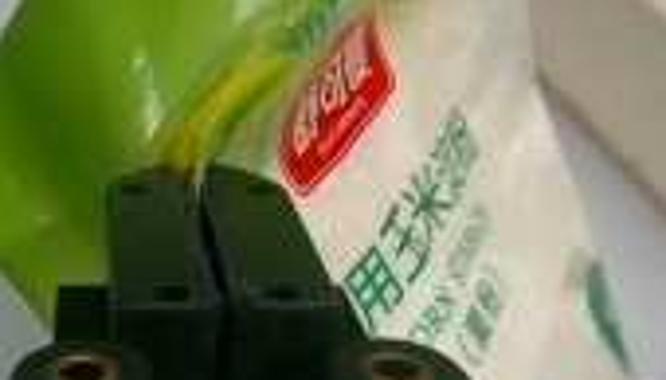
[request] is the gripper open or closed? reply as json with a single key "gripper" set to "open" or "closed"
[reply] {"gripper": "closed"}
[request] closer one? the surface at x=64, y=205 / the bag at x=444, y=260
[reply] surface at x=64, y=205
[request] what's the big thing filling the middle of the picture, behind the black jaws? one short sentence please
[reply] it's a green and white bag of corn starch.
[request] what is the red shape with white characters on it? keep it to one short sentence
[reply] it's a printed brand logo.
